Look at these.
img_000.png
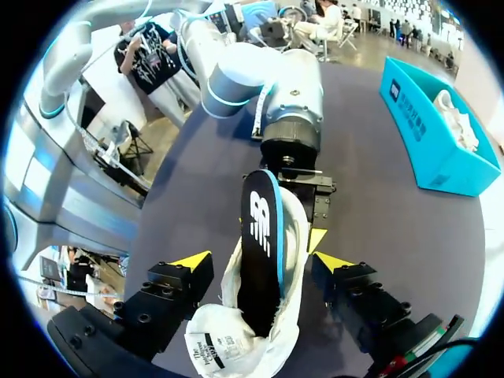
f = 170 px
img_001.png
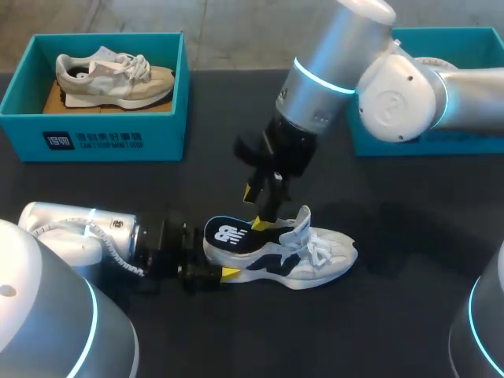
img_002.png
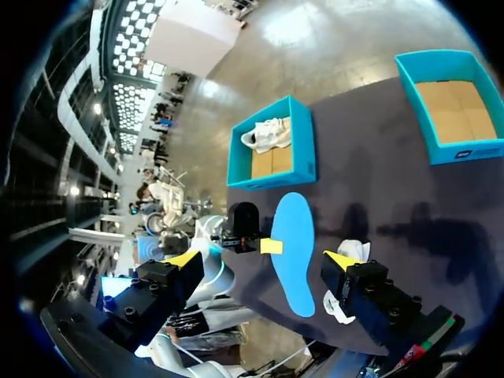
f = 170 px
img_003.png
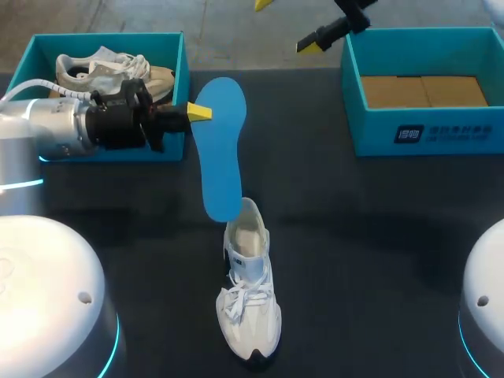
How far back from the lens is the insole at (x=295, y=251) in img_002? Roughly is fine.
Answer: ~0.25 m
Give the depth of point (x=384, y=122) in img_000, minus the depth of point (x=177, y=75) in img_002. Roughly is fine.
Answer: -4.60 m
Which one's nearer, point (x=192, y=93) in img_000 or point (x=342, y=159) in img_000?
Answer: Point (x=342, y=159) in img_000
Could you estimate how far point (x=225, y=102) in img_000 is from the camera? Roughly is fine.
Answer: ~0.28 m
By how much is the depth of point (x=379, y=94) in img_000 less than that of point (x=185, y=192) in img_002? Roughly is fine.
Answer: 3.57 m
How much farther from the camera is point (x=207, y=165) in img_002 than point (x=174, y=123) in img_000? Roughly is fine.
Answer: 1.77 m
